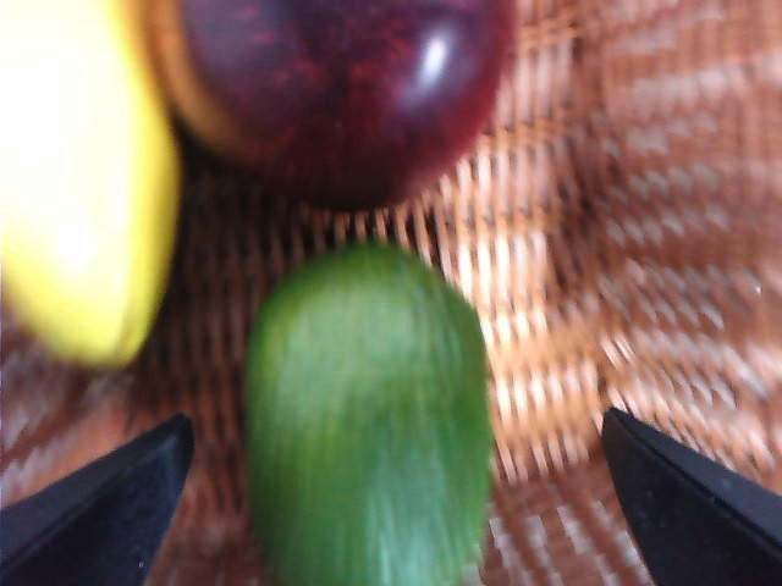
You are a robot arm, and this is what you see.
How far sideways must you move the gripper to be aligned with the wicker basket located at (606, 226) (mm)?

53 mm to the right

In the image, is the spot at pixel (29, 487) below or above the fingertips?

below

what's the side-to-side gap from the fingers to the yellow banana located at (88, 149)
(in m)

0.058 m to the left

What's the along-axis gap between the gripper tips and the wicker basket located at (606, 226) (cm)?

~3.7 cm

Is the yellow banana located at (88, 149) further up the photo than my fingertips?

yes

